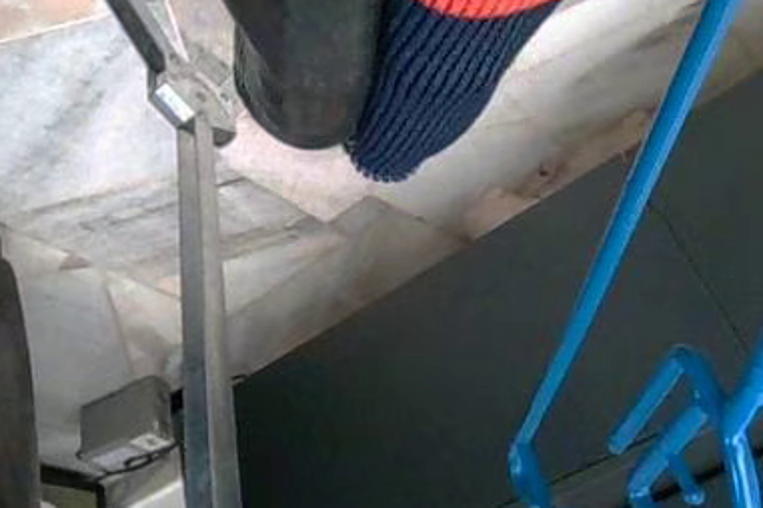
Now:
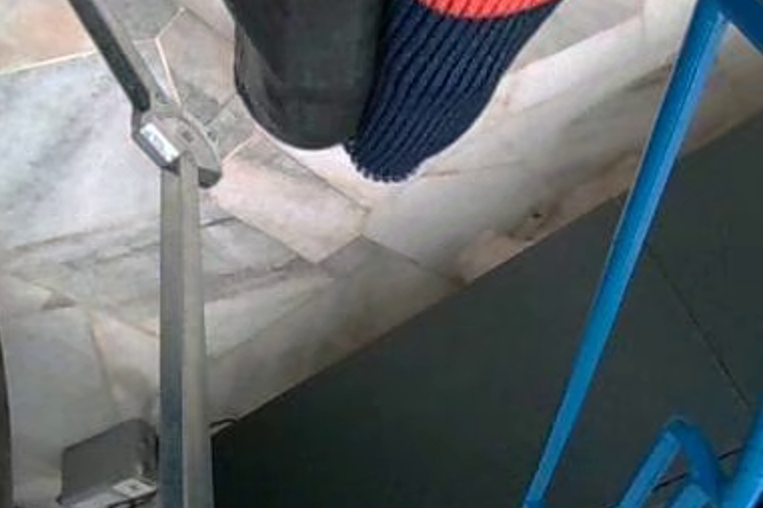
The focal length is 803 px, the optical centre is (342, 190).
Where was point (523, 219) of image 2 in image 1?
[530, 176]
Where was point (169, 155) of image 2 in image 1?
[184, 114]
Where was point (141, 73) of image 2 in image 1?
[154, 33]
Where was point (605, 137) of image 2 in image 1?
[611, 94]
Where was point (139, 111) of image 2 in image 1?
[154, 72]
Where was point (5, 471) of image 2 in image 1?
[29, 423]
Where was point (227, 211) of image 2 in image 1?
[238, 171]
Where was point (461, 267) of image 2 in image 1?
[468, 224]
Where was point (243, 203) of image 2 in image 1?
[253, 163]
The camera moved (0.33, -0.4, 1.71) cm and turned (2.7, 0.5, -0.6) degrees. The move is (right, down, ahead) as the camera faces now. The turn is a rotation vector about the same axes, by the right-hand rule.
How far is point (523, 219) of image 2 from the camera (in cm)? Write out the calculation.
In image 1: (530, 176)
Lens distortion: small
Corrected for the turn = (530, 176) rotated by (-2.7, -0.5, 0.6) degrees = (523, 216)
Parallax in y = 216 - 219 = -3 px, too small to triangulate
Depth by eye ≈ 120.8 cm
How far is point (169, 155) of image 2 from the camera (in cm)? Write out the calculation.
In image 1: (184, 114)
Lens distortion: small
Corrected for the turn = (184, 114) rotated by (-2.7, -0.5, 0.6) degrees = (178, 150)
Parallax in x = 178 - 169 = 9 px, too small to triangulate
Depth by eye ≈ 57.5 cm
